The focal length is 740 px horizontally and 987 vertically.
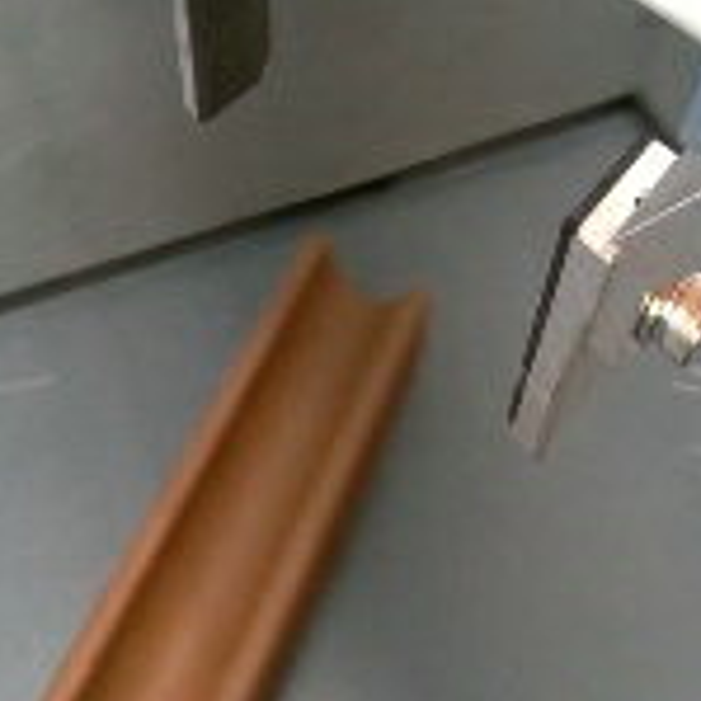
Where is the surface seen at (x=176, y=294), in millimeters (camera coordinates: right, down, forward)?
(-67, -16, 282)

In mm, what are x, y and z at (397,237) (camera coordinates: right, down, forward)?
(19, -34, 301)

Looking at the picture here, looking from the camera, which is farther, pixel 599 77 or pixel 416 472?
pixel 599 77

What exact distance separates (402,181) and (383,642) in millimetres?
153

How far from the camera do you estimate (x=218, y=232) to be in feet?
0.977

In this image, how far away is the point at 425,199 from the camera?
31.2 centimetres

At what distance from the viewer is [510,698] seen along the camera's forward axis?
21.8 cm

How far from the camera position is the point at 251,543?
0.733ft

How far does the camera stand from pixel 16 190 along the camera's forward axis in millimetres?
264

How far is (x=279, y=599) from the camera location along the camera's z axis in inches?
7.85

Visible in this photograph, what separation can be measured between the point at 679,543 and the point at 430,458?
0.084 metres

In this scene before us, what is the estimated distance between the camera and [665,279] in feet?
0.347

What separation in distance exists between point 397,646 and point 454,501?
4.3 centimetres

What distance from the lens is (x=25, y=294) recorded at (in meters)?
0.278

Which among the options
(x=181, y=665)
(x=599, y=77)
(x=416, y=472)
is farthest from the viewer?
(x=599, y=77)

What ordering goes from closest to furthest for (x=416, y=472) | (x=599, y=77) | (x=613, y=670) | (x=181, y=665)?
(x=181, y=665) → (x=613, y=670) → (x=416, y=472) → (x=599, y=77)

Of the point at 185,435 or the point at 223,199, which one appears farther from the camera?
the point at 223,199

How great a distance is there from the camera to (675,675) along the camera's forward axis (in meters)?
0.224

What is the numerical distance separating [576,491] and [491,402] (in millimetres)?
37

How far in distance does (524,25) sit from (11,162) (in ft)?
0.690

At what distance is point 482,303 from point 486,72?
3.11 inches

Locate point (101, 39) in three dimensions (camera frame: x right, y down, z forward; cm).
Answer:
(-9.1, -8.5, 26.6)

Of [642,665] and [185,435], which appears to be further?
[185,435]
